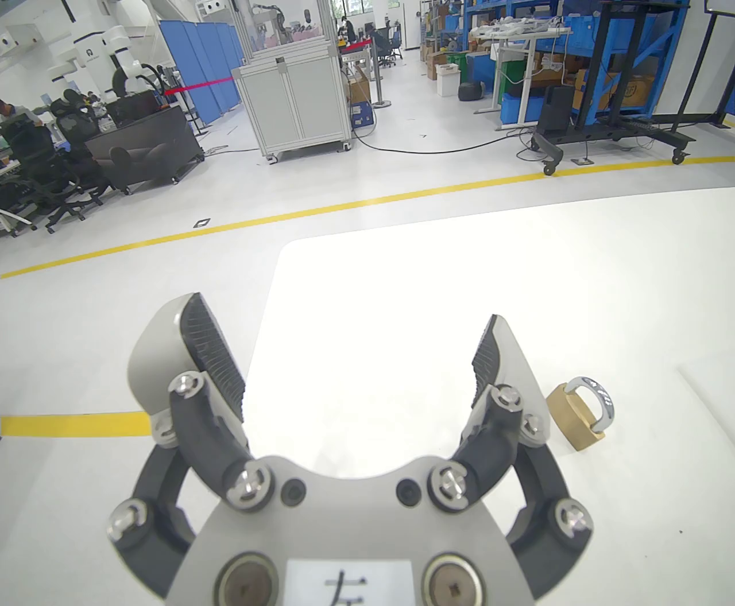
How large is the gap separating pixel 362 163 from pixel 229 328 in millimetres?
1997

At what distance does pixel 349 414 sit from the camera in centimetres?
26.1

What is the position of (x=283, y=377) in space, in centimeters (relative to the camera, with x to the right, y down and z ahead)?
(-8.1, 8.1, 29.9)

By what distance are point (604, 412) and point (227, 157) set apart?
4326 millimetres

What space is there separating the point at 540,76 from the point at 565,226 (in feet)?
10.02

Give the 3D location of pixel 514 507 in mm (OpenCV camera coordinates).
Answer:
(115, 149, 190)

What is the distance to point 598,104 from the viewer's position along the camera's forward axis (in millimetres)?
2103

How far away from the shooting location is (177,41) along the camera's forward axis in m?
4.91

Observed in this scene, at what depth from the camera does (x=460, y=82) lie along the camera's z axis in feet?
13.04

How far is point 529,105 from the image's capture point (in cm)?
248.2

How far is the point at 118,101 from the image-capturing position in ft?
9.05

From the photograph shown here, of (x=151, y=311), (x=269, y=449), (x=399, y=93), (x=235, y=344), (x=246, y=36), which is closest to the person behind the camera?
(x=269, y=449)

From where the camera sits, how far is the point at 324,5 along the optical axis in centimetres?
214.3

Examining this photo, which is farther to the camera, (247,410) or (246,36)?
(246,36)

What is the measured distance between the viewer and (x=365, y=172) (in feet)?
7.91

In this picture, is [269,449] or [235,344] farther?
[235,344]

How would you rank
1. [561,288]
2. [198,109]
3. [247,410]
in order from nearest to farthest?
[247,410] < [561,288] < [198,109]

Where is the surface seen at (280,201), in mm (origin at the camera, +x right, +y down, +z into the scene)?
(-645, -854, 2293)

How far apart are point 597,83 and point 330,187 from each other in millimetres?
2321

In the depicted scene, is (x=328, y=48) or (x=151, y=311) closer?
(x=151, y=311)

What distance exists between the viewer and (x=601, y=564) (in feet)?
0.53

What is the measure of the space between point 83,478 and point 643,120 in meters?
4.02

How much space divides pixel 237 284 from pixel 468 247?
1506mm
